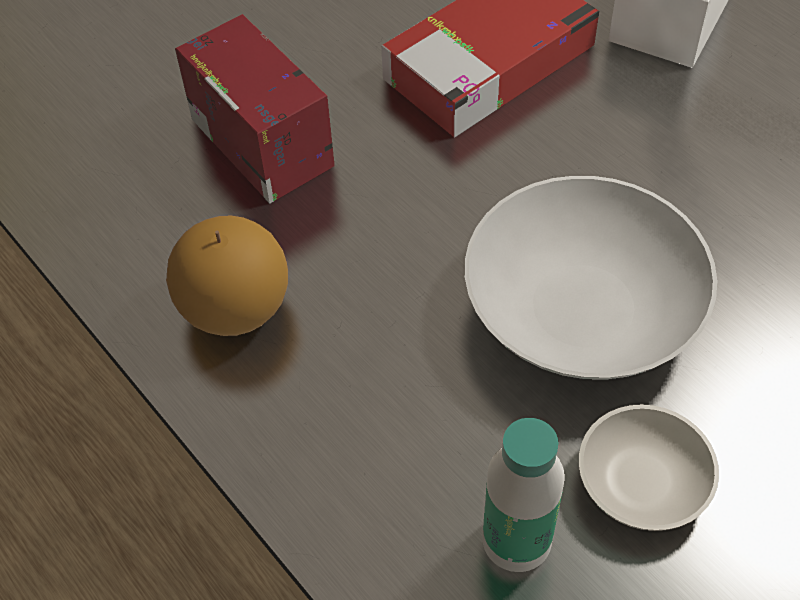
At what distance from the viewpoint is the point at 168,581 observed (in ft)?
5.612

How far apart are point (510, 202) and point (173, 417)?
28.2 cm

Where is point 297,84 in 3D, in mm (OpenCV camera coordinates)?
(-76, -160, 869)

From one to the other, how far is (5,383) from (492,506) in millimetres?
1420

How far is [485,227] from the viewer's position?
2.735ft

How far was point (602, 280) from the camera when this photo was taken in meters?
0.852

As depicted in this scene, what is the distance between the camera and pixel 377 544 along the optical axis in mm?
742

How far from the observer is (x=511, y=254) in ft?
2.795

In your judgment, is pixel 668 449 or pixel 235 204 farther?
pixel 235 204

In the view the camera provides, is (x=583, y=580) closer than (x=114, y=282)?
Yes

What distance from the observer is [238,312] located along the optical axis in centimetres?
78.8

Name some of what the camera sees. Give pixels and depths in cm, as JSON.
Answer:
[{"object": "bottle", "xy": [523, 496], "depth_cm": 65.0}, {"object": "box", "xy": [257, 107], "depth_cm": 85.7}]

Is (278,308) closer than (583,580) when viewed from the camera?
No

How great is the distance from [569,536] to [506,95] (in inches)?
15.00

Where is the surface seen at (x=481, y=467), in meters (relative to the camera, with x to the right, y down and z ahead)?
(0.054, 0.110, 0.772)

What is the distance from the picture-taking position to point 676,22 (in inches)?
37.41

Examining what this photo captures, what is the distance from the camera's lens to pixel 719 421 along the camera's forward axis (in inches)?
30.98

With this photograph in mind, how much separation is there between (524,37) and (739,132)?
18.9 cm
